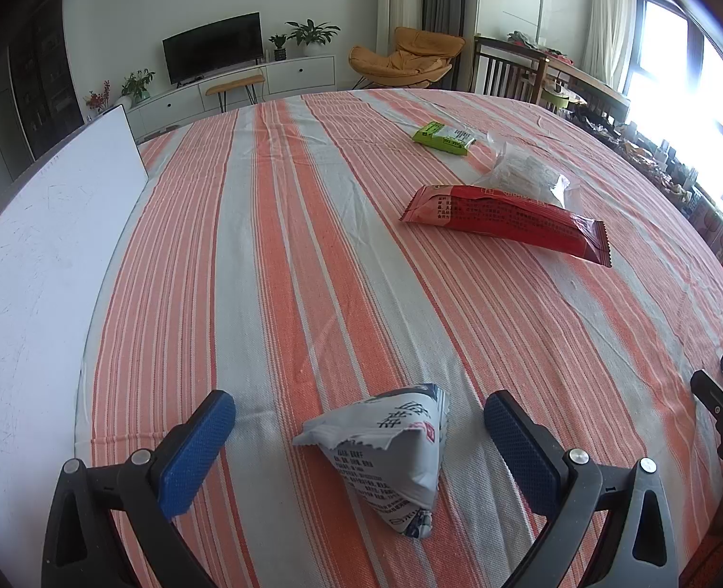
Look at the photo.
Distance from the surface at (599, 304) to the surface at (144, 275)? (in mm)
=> That's roughly 300 millimetres.
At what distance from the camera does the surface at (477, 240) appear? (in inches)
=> Somewhere near 6.9 inches.
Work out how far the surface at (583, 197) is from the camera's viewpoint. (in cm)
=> Approximately 23.1 centimetres.
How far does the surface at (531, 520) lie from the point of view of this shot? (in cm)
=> Close to 7.6 centimetres.
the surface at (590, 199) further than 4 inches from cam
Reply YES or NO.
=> YES.
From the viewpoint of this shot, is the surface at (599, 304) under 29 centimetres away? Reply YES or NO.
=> YES.
